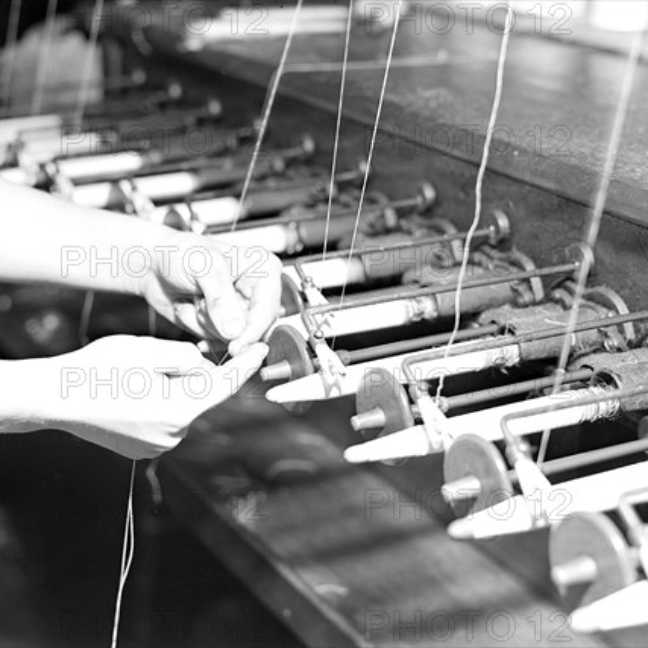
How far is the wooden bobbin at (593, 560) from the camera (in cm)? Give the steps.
Edge pixels: (569, 515), (606, 596)
Actual size ≈ 5.3 cm
Size in pixels = √((606 - 569)² + (596 - 515)²) = 89 px
Focal length ≈ 1160 px
Distance = focal length × actual size / size in pixels = 1160 × 5.3 / 89 = 69.1 cm
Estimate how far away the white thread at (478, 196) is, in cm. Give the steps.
Edge pixels: (512, 7), (450, 342)
Actual size ≈ 32.7 cm
Size in pixels = √((512 - 450)² + (342 - 7)²) = 341 px
Distance = focal length × actual size / size in pixels = 1160 × 32.7 / 341 = 111.2 cm
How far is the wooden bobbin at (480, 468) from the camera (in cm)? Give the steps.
Edge pixels: (468, 434), (468, 515)
Actual size ≈ 5.4 cm
Size in pixels = 515 - 434 = 81 px
Distance = focal length × actual size / size in pixels = 1160 × 5.4 / 81 = 77.3 cm
